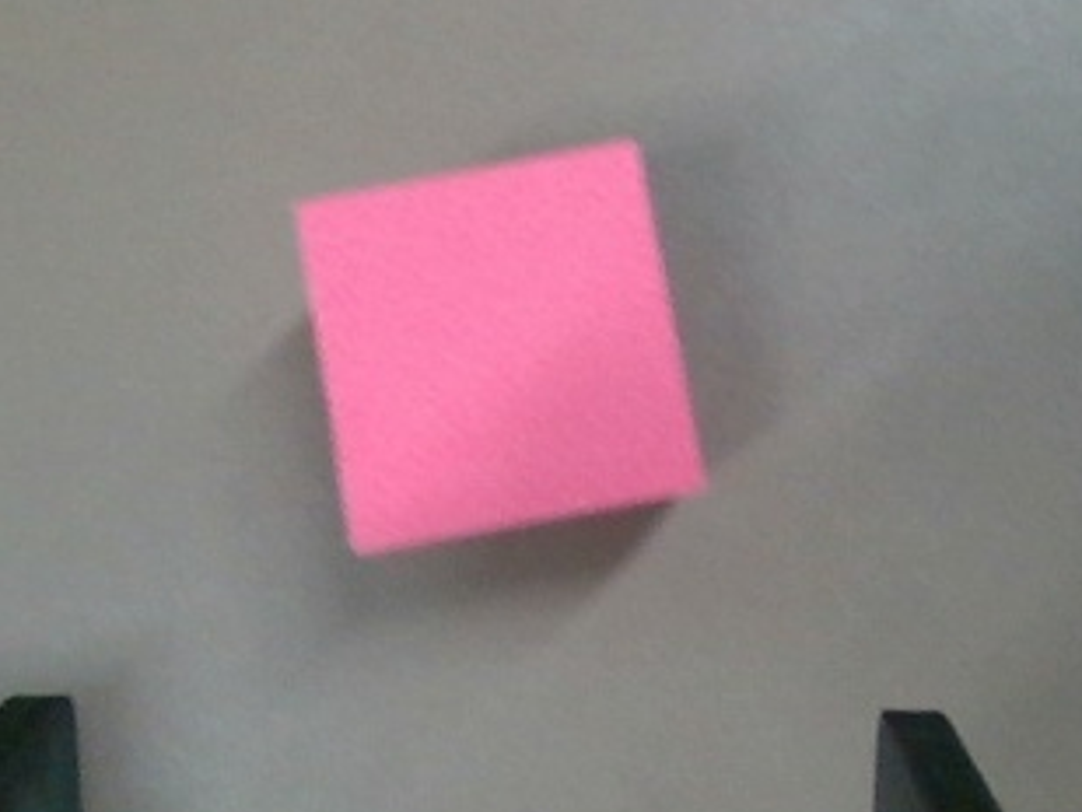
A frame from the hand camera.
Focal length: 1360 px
Q: How far is the pale pink block at (502,369) from where the picture was taken? Tell me briefly.
A: 22.1 cm from the camera.
Q: Teleop here, how wide is the pale pink block at (502,369) so I can set the jaws? Tell me briefly.
A: 5.8 cm
